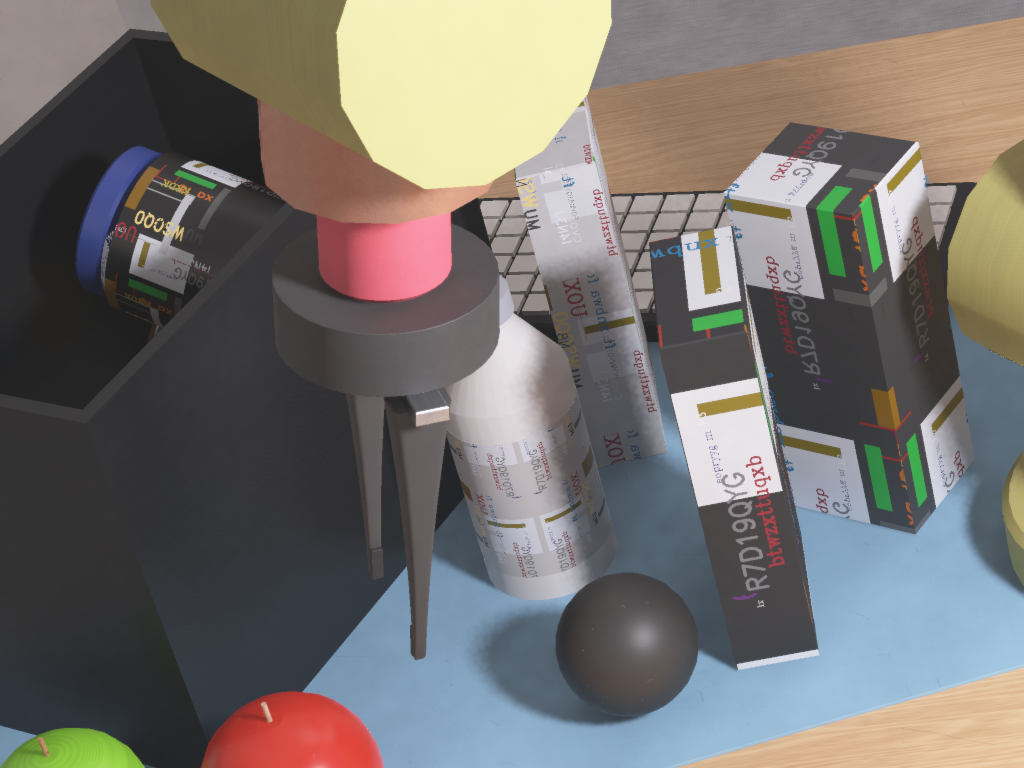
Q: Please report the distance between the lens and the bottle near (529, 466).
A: 1.49 meters
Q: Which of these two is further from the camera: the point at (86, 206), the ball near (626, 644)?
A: The point at (86, 206)
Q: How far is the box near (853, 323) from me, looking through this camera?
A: 1.45 meters
